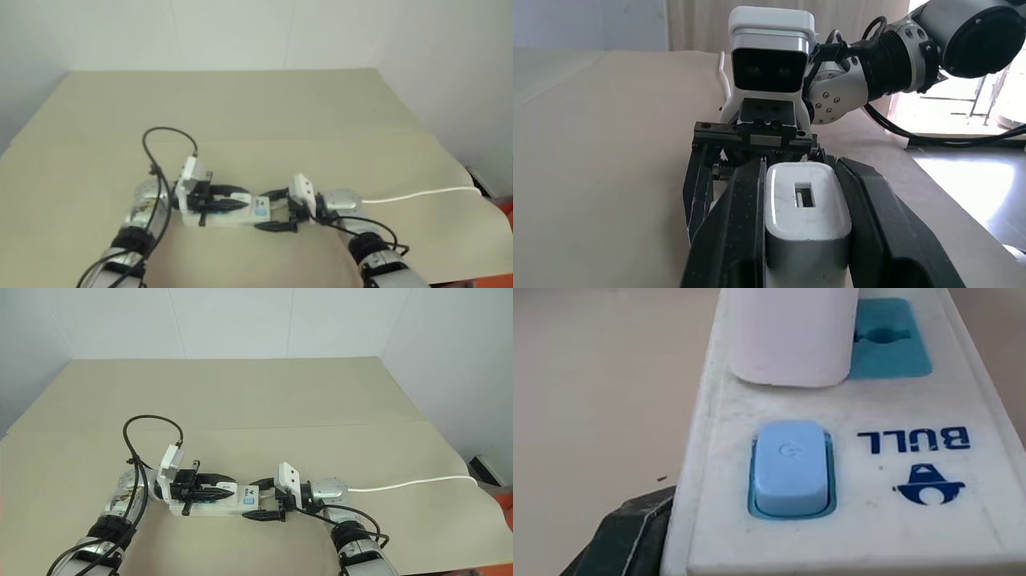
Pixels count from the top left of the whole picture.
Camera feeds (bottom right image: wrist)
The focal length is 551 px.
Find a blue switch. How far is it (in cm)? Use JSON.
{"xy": [787, 468], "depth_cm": 7.8}
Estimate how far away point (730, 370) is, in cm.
10.1
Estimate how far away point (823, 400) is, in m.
0.094
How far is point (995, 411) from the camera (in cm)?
9.1
